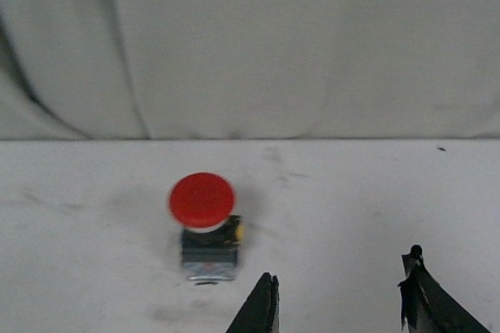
the red button at (202,199) breadth: 1.4 in
